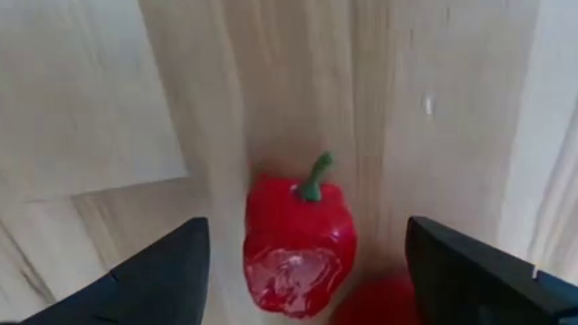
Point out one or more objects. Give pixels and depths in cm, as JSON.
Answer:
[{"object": "small red berry", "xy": [298, 247], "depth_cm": 10.2}]

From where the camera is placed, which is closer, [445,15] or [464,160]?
[445,15]

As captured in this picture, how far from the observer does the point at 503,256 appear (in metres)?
0.083

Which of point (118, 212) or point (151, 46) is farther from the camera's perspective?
point (118, 212)

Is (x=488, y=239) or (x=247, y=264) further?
(x=488, y=239)

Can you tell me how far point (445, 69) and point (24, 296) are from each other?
134 millimetres

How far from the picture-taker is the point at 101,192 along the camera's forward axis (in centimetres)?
11.1

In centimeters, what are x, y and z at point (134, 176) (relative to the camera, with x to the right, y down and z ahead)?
(-4.0, 0.4, 10.9)

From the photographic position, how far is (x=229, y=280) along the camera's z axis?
0.132 m

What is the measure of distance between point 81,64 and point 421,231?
8.5cm

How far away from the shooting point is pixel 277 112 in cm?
10.5

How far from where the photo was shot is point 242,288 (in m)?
0.134

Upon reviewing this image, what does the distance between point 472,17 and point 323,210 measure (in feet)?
0.186

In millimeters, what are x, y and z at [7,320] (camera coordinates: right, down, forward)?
(-87, 49, 129)

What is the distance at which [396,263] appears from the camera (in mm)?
137

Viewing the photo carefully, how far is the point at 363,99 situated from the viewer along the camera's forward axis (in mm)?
107

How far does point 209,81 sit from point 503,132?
79mm

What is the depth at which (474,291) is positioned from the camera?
78 millimetres
